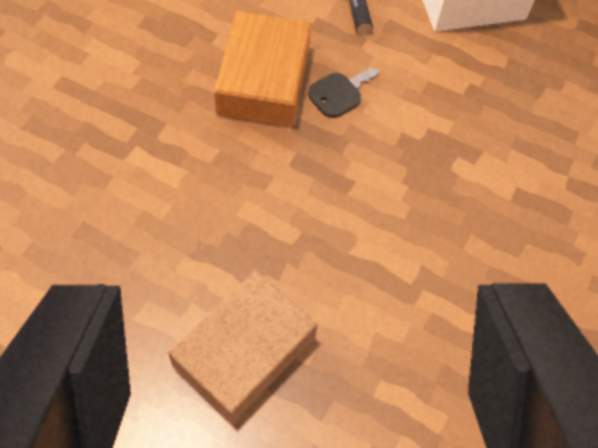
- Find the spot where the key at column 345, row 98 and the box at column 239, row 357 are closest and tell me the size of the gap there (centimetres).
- roughly 11.0cm
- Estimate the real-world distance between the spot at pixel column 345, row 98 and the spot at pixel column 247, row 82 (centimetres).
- roughly 5.8cm
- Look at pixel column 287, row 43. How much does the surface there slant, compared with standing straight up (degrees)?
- roughly 90°
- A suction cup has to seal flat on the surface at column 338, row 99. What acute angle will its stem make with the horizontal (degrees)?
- roughly 90°
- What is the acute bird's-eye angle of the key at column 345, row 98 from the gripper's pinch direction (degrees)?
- roughly 35°
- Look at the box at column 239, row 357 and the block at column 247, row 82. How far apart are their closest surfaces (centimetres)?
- roughly 9.7cm
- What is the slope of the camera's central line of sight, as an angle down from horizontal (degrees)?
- roughly 62°
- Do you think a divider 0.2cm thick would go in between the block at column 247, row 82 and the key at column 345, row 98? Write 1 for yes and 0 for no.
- 1
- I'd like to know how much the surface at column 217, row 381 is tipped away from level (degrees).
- roughly 1°
